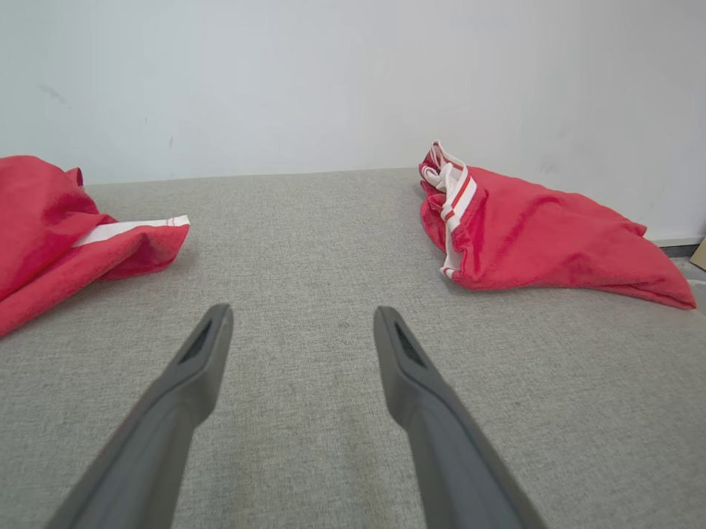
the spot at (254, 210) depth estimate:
0.332 meters.
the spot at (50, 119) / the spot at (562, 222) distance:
0.694 meters.
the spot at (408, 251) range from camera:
0.294 meters.
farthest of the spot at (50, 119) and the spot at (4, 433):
The spot at (50, 119).
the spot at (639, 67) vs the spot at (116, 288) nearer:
The spot at (116, 288).
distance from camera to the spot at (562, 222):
0.314 meters.
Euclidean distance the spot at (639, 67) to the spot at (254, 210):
0.809 meters.
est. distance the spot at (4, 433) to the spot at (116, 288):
0.098 meters.
